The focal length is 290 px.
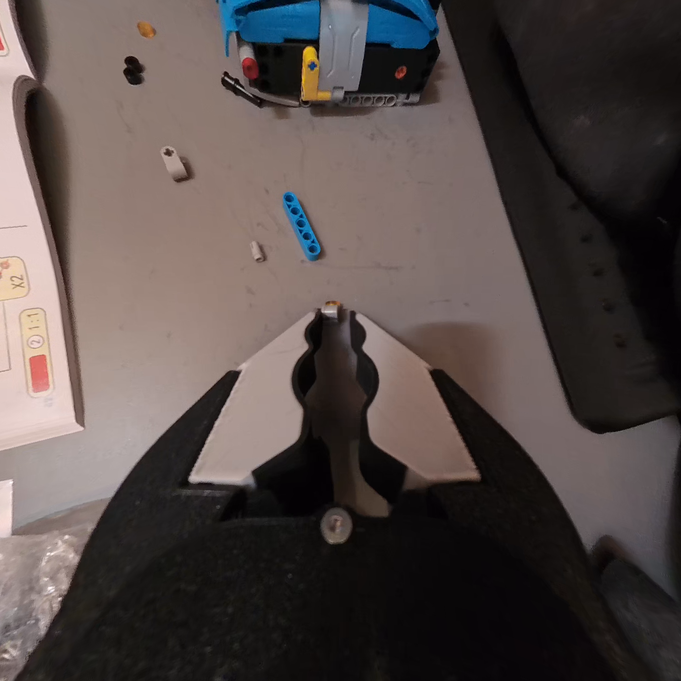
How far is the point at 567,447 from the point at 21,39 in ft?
1.201

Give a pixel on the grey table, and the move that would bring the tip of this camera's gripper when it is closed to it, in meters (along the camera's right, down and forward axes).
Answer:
[368,184], offset (0.017, -0.082, 0.024)

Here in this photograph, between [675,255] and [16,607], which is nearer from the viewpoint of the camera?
[16,607]

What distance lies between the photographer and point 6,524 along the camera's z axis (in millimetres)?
116

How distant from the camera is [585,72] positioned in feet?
0.491

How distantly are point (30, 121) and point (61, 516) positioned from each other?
19.4 cm

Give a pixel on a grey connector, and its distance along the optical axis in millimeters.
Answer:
(173, 164), 150 millimeters

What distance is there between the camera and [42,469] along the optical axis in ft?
0.399

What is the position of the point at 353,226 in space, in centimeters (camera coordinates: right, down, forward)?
(0.8, -6.8, 17.0)

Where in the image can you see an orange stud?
(146, 29)

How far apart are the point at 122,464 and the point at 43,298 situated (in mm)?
84

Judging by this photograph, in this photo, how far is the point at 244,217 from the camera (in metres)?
0.159

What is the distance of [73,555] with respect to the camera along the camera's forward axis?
0.091 metres

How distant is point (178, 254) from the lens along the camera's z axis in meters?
0.149

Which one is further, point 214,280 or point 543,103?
point 543,103

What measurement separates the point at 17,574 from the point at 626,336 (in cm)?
28.6

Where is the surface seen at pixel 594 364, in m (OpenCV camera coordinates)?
(0.143, 0.013, 0.160)

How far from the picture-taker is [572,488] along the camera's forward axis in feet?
0.533

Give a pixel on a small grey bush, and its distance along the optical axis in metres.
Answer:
(257, 251), 0.151 metres

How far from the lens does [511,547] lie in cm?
5.2

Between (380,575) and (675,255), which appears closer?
(380,575)
